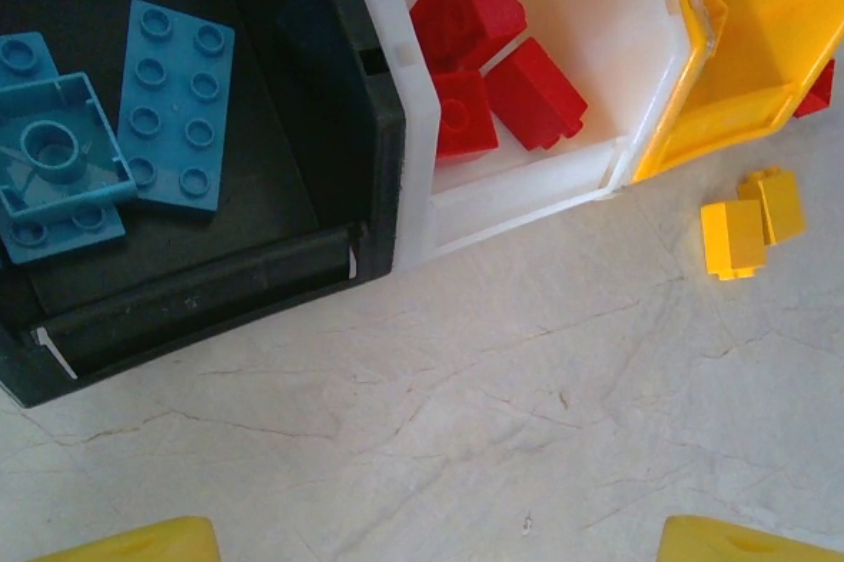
> Would it be a mistake to describe the blue brick located at <179, 53> as being to the left of the yellow brick located at <774, 188> in this photo?
A: yes
B: no
B
> If I rotate the picture 270 degrees clockwise, is the gripper below or above the yellow brick located at <774, 188>?
A: above
B: below
B
